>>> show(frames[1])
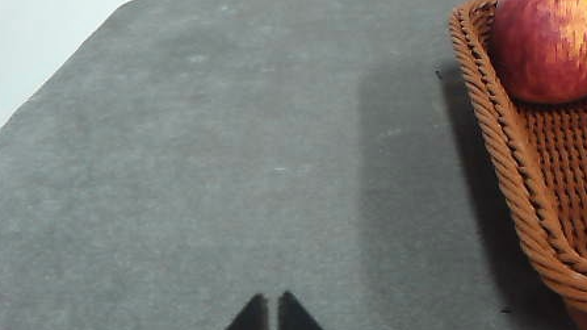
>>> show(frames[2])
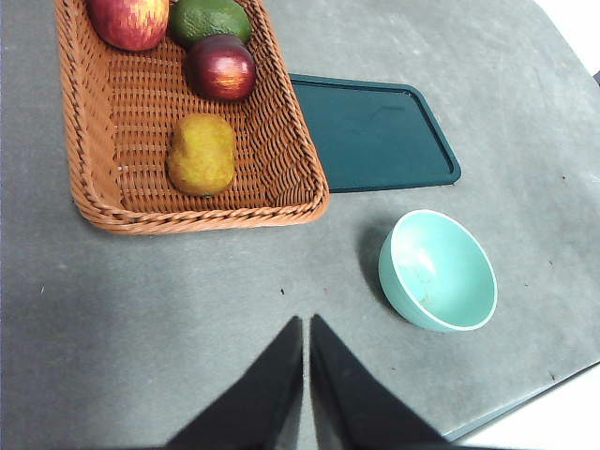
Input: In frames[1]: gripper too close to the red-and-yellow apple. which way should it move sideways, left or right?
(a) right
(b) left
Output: b
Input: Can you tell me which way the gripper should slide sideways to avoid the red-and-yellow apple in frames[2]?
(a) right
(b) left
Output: a
